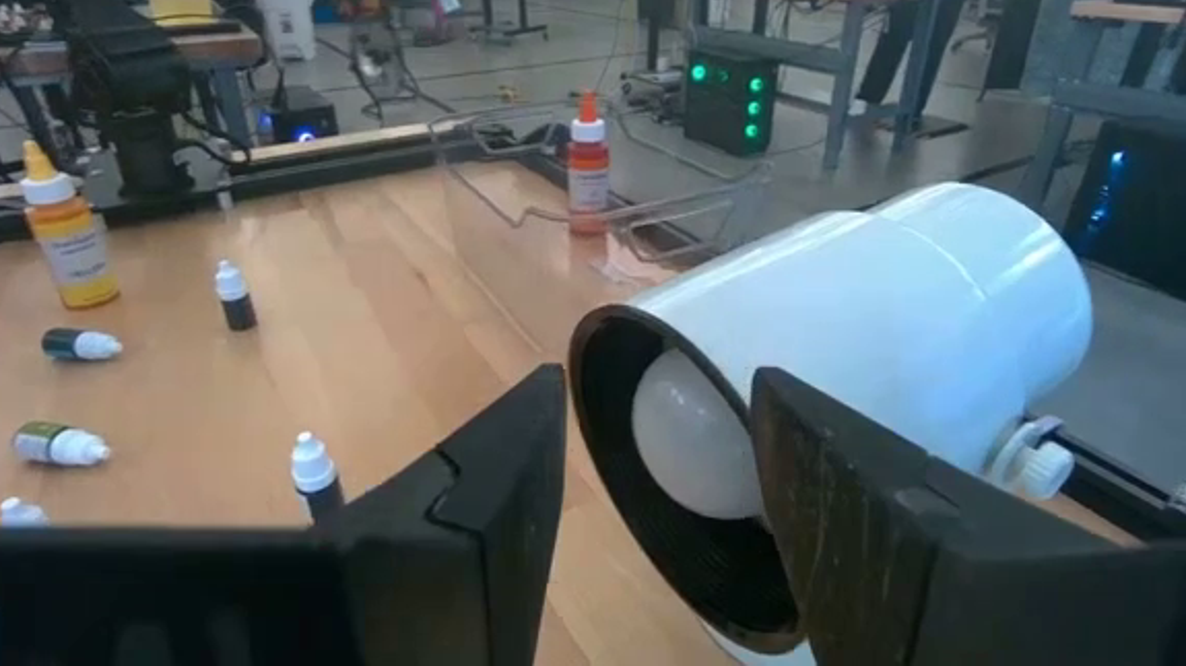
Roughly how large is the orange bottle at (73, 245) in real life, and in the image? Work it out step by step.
Real size ≈ 11.9 cm
Edge pixels: (29, 142), (99, 304)
Size in the image = sqrt((99 - 29)^2 + (304 - 142)^2) = 176 px
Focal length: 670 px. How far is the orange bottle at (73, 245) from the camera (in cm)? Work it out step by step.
Distance from the camera = focal length * real size / size in the image = 670 * 11.9 / 176 = 45.3 cm
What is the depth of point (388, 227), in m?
0.603
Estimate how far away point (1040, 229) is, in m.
0.216
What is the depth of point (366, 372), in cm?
40.9
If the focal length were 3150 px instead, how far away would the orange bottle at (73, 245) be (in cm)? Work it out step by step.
Distance from the camera = focal length * real size / size in the image = 3150 * 11.9 / 176 = 213.0 cm
